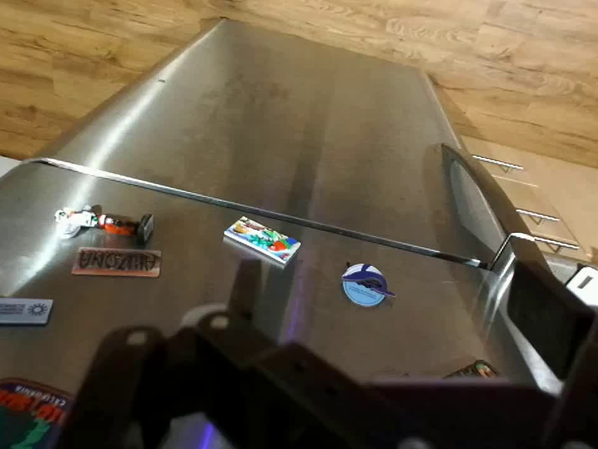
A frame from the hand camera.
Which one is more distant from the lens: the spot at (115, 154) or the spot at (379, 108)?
the spot at (379, 108)
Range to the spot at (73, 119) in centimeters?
roughly 179.5 cm
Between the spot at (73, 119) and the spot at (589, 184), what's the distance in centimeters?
roughly 183.3 cm
